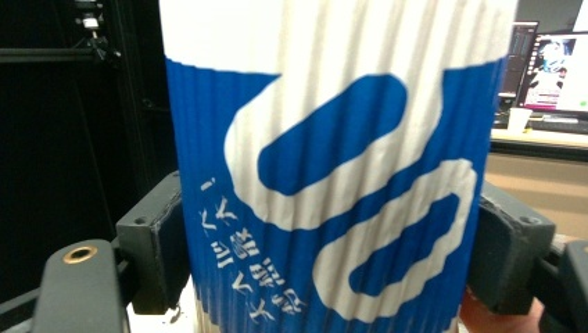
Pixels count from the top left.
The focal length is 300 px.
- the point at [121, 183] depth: 132.2 centimetres.
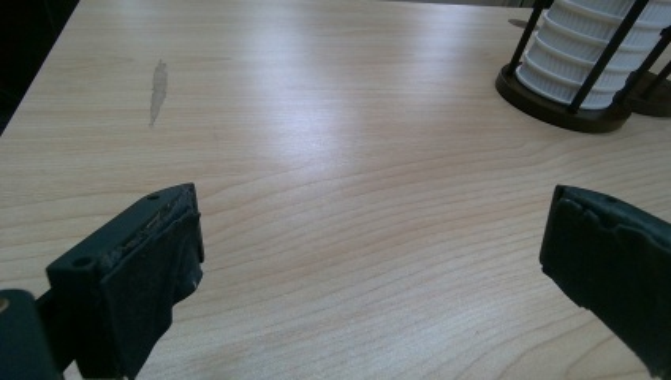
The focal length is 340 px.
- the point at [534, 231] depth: 17.8 centimetres.
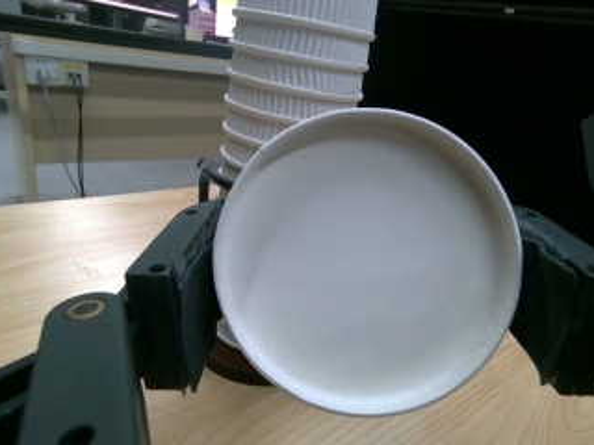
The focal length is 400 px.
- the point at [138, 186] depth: 215.1 centimetres.
